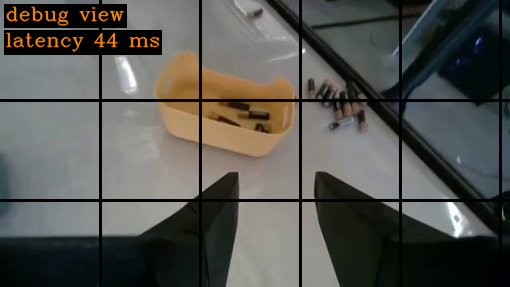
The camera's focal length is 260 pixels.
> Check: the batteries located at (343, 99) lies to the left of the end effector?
no
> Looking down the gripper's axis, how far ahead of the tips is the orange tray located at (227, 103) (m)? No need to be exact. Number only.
0.26
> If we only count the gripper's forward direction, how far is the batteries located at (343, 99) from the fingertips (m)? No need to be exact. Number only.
0.32
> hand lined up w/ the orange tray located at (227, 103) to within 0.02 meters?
no
